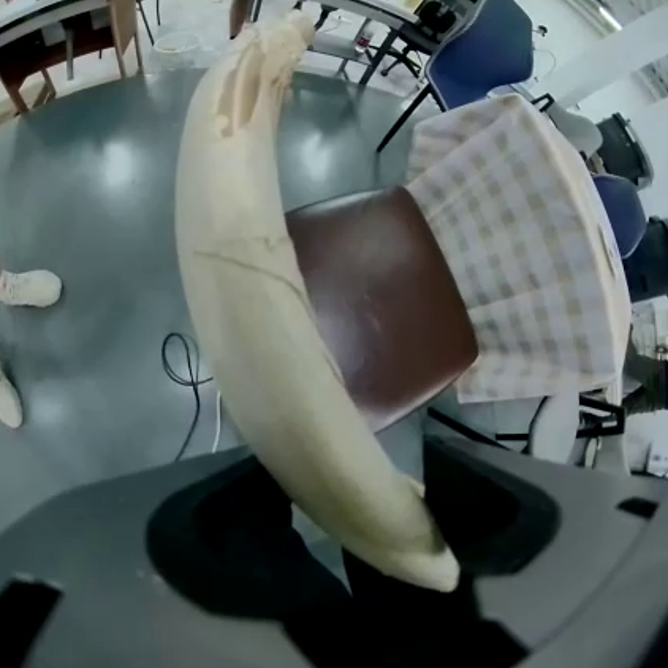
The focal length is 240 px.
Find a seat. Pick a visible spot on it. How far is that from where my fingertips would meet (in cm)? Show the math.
Where the fingertips would meet: pixel (375, 433), depth ≈ 11.0 cm
Seat: pixel (393, 323), depth ≈ 38.3 cm
Ahead = object depth − fingertip depth = 38.3 − 11.0 = 27.3 cm
Right of the fingertips ≈ 4.8 cm
Down from the fingertips ≈ -5.4 cm
Straight-line distance = √(ahead² + right² + down²) = √(27.3² + 4.8² + (-5.4)²) = 28.2 cm
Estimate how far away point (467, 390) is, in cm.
59.0
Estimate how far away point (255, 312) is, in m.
0.06
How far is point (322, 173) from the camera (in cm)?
82.9
